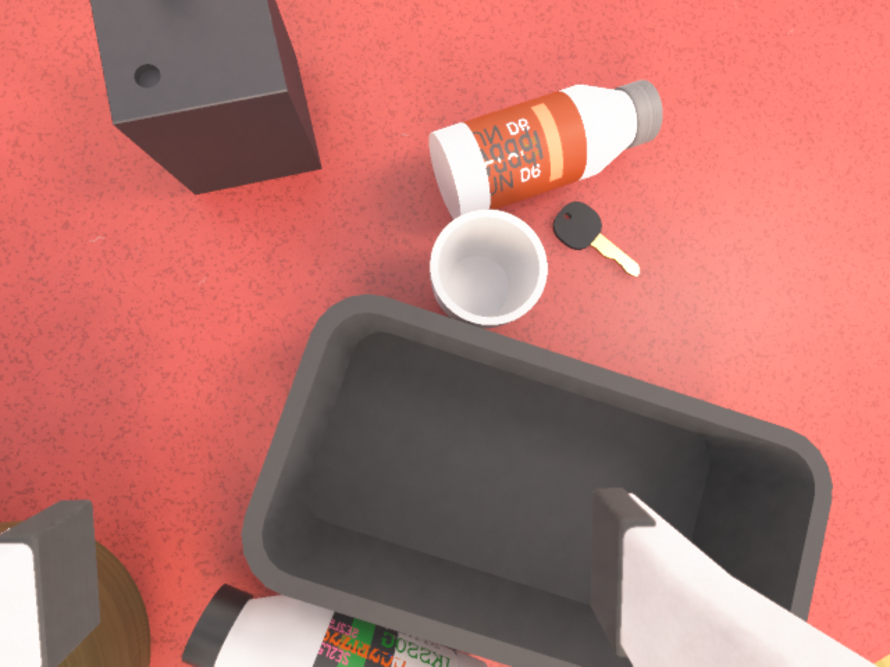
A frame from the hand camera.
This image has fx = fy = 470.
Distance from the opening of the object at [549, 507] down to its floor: 63 millimetres
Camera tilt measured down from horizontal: 83°
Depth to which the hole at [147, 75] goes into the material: 3 millimetres
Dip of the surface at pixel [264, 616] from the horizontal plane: 64°
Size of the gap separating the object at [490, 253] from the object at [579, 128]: 8 millimetres
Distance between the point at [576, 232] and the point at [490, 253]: 51 millimetres
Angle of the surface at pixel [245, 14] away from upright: 90°
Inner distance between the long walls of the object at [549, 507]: 95 millimetres
